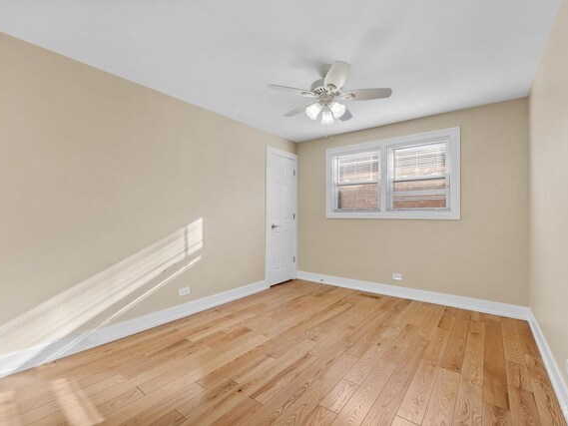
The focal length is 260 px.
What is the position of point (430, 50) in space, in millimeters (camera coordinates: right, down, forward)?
(1252, -1381, 2157)

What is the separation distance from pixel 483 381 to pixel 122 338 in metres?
3.22

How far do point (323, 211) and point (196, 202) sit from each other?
2.28 metres

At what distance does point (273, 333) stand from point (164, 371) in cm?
105

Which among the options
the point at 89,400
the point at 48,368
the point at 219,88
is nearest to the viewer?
the point at 89,400

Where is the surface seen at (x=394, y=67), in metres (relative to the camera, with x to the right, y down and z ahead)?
(1.05, -1.37, 2.41)

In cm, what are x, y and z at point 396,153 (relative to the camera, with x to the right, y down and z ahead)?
(176, -93, 396)

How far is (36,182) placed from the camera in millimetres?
2274

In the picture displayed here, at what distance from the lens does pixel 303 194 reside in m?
5.01

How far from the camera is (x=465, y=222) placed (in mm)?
3345

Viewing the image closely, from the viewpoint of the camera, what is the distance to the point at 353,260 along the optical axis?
4347mm

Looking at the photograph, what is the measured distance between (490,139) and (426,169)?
798mm

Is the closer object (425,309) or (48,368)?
(48,368)

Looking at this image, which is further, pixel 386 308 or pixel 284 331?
pixel 386 308

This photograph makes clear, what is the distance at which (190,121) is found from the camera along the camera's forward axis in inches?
133

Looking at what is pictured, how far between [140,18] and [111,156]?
4.34 feet

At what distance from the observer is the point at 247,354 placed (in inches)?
93.0

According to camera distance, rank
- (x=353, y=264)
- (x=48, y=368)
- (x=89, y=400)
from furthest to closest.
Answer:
(x=353, y=264) → (x=48, y=368) → (x=89, y=400)

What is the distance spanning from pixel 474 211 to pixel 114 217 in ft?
13.9

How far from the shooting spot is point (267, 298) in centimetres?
390

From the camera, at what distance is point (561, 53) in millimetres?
1656

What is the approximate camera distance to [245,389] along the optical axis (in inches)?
74.5
